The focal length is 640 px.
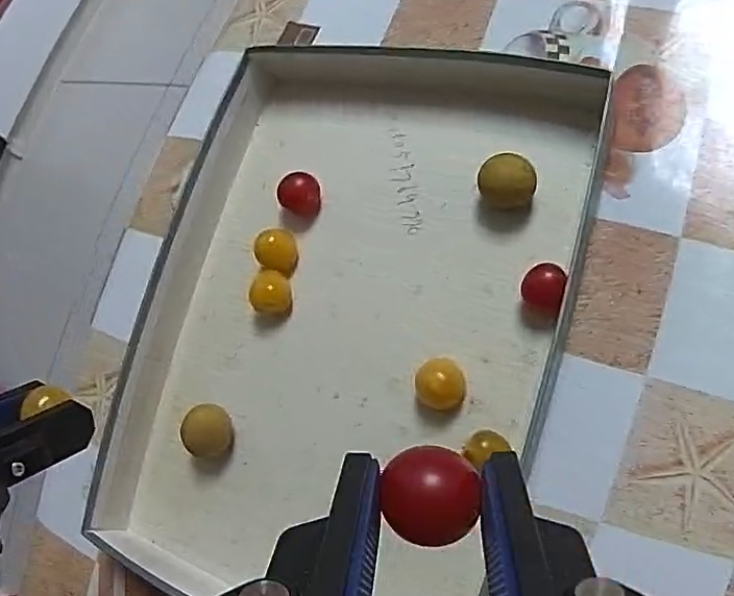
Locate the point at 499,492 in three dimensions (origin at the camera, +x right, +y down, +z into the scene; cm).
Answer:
(2.2, 3.3, 10.4)

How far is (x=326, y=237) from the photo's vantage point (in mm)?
331

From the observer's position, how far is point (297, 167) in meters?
0.352

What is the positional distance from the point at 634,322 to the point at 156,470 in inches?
10.28

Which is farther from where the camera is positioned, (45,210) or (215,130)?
(45,210)

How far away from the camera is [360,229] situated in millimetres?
325

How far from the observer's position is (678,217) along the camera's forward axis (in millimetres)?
268

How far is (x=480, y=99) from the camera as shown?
1.049 ft

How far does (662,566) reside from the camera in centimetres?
23.1

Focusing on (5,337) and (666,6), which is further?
(5,337)

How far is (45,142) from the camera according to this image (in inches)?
55.34

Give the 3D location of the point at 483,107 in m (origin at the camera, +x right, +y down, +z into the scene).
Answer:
(0.059, -0.099, 0.318)

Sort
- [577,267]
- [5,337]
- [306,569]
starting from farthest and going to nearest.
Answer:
[5,337] > [577,267] > [306,569]

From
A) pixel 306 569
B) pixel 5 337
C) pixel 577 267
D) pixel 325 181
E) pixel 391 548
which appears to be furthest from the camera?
pixel 5 337

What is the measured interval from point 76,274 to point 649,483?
1.228 metres

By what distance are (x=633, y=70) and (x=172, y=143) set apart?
282 millimetres

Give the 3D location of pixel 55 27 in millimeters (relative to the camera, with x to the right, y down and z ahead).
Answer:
(-800, -681, 1387)

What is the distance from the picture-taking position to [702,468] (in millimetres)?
236

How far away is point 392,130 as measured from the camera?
0.334 metres

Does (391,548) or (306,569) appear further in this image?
(391,548)

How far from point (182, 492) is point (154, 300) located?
0.104m

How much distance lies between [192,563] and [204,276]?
0.521 ft

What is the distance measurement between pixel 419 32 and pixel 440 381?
20.9 cm
